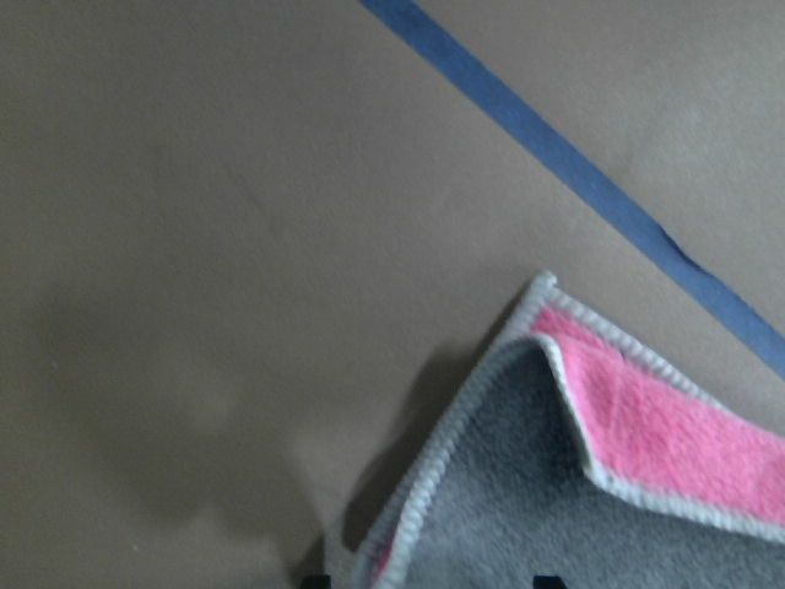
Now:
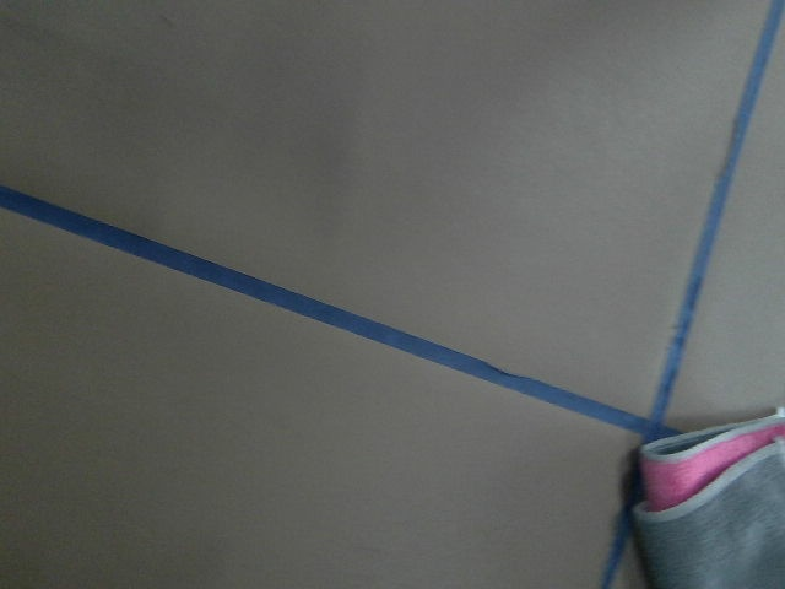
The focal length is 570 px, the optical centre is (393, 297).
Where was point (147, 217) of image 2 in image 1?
out of view
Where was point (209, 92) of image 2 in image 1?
out of view
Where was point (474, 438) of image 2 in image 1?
[416, 281]
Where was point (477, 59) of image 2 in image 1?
out of view
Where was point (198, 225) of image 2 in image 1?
out of view
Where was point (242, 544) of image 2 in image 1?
out of view
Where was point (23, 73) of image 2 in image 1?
out of view
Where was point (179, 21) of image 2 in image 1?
out of view
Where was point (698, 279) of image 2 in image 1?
out of view
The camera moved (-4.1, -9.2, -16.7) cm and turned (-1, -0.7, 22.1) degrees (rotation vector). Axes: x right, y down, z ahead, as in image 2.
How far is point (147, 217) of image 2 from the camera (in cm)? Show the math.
Match in image 1: out of view, so can't triangulate
Depth by eye: about 30.2 cm
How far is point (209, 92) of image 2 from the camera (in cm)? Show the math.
Match in image 1: out of view, so can't triangulate
Depth by eye: about 30.7 cm
